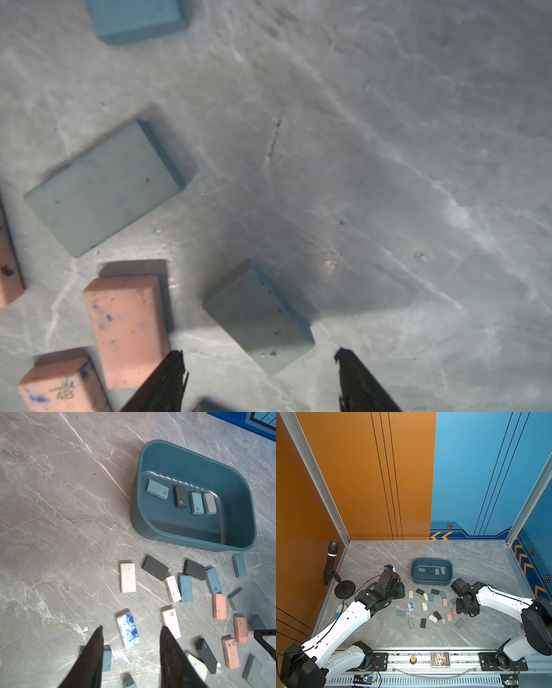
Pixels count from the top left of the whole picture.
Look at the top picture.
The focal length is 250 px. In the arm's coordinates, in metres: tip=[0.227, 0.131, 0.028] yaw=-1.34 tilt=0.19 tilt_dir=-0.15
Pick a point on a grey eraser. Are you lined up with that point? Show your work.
Grey eraser: at (256, 316)
Going straight down, the gripper lands at: (261, 342)
Error right in the picture: about -0.002 m
Error up in the picture: about 0.012 m
Picture right, in the arm's axes = (cos(yaw), sin(yaw)) = (cos(-1.34), sin(-1.34)) = (0.229, -0.973)
Picture up, in the arm's axes = (-sin(yaw), cos(yaw)) = (0.973, 0.229)
Move = error right * picture right + error up * picture up = -0.002 * (0.229, -0.973) + 0.012 * (0.973, 0.229) = (0.011, 0.005) m
Target = tip + move = (0.227, 0.131) + (0.011, 0.005) = (0.238, 0.136) m
Distance to move = sqrt(0.011^2 + 0.005^2) = 0.012 m
Lined up (within 0.02 m)? 0.012 < 0.02, so yes
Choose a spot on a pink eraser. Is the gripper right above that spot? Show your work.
Pink eraser: at (128, 328)
Going straight down, the gripper lands at: (261, 342)
Error right in the picture: about -0.052 m
Error up in the picture: about 0.010 m
Picture right, in the arm's axes = (cos(yaw), sin(yaw)) = (cos(-1.34), sin(-1.34)) = (0.229, -0.973)
Picture up, in the arm's axes = (-sin(yaw), cos(yaw)) = (0.973, 0.229)
Move = error right * picture right + error up * picture up = -0.052 * (0.229, -0.973) + 0.010 * (0.973, 0.229) = (-0.002, 0.053) m
Target = tip + move = (0.227, 0.131) + (-0.002, 0.053) = (0.225, 0.184) m
Distance to move = sqrt((-0.002)^2 + 0.053^2) = 0.053 m
Lined up (within 0.02 m)? 0.053 >= 0.02, so no
